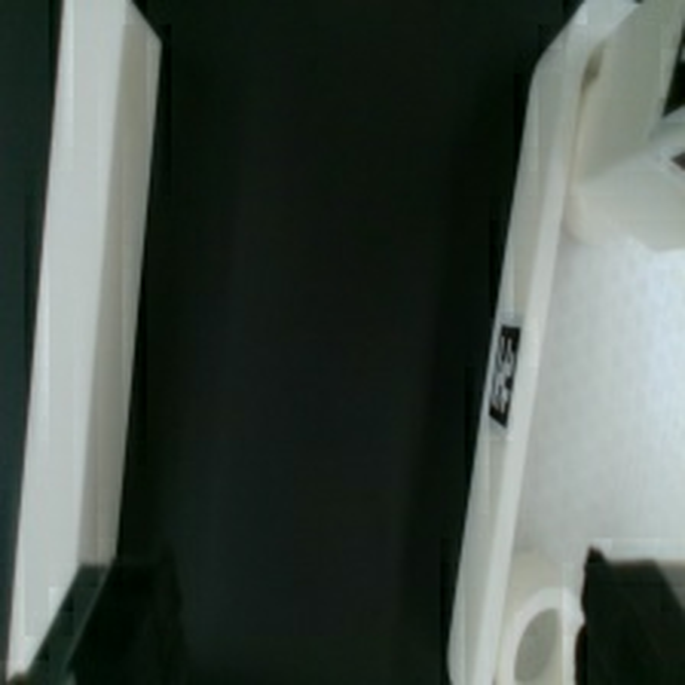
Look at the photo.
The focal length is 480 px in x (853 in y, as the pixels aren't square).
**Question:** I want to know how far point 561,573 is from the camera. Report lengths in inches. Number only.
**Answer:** 6.9

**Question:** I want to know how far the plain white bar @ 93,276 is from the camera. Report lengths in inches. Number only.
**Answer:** 6.3

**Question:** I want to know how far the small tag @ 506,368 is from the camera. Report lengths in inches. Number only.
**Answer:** 6.7

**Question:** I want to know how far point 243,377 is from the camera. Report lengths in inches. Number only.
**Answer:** 7.5

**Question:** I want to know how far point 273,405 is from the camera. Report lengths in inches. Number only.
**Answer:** 7.5

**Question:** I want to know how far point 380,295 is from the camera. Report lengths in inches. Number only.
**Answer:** 7.4

